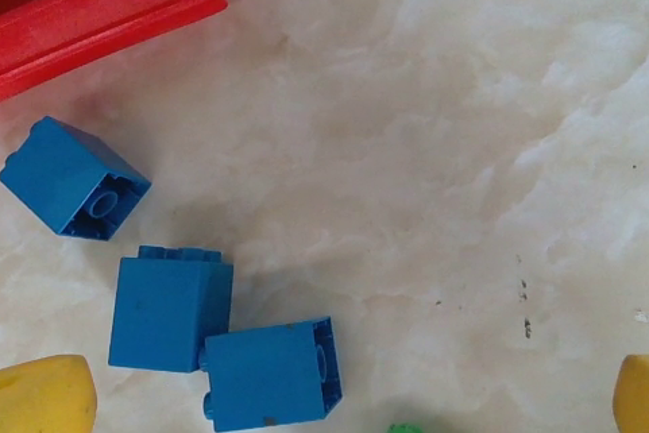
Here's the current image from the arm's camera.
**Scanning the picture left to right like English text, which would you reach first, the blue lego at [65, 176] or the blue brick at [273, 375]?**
the blue lego

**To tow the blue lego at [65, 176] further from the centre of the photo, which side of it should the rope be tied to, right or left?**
left

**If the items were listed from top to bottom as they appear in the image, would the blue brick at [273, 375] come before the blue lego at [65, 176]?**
no

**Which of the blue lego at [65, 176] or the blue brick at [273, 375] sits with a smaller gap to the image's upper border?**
the blue lego

